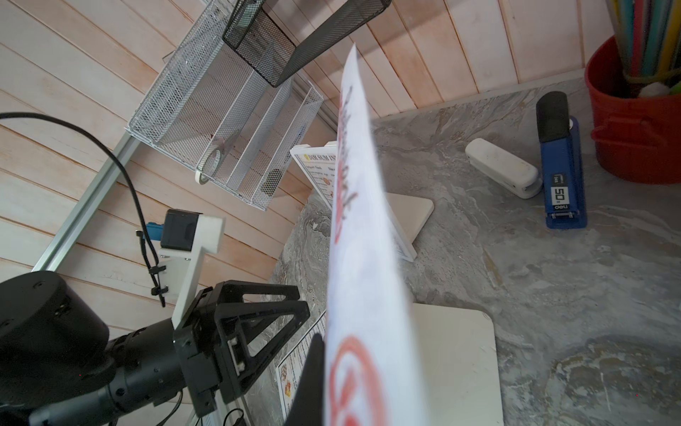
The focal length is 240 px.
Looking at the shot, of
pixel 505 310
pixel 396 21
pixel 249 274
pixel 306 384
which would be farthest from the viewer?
pixel 249 274

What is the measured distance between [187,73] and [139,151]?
0.657ft

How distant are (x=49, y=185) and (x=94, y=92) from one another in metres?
0.19

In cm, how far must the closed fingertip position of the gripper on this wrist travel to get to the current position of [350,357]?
2.8

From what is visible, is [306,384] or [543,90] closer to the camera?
[306,384]

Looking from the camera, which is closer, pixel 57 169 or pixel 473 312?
pixel 473 312

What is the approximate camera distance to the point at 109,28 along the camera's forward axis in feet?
1.59

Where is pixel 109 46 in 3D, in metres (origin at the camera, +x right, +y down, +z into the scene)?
(-0.447, -0.314, 0.488)

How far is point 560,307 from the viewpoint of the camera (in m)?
0.25

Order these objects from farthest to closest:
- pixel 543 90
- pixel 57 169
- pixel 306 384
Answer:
1. pixel 57 169
2. pixel 543 90
3. pixel 306 384

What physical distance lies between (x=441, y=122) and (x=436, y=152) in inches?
2.68

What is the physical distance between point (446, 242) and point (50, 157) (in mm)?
744

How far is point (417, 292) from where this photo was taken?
1.191ft

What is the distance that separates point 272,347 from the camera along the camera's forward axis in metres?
0.20

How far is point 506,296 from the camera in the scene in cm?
28.5

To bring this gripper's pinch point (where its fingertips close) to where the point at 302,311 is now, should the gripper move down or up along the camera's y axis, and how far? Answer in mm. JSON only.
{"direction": "down", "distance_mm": 36}

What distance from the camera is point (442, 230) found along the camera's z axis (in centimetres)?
37.9

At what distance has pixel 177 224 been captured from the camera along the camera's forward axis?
20.2 cm

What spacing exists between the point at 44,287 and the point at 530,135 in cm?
53.0

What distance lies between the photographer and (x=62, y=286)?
14.8 cm

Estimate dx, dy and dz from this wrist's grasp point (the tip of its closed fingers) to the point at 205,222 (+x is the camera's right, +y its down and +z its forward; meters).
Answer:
(-0.106, -0.041, 0.112)

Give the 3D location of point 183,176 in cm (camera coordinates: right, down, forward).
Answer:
(-35.2, -7.8, 58.8)

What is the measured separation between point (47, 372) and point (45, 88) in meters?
0.56

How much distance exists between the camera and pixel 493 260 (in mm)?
310

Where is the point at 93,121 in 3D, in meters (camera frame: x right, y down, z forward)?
(-0.481, -0.170, 0.490)

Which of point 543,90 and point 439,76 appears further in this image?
point 439,76

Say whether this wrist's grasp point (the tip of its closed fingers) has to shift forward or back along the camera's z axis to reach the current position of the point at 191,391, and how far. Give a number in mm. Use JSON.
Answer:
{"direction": "forward", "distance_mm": 78}
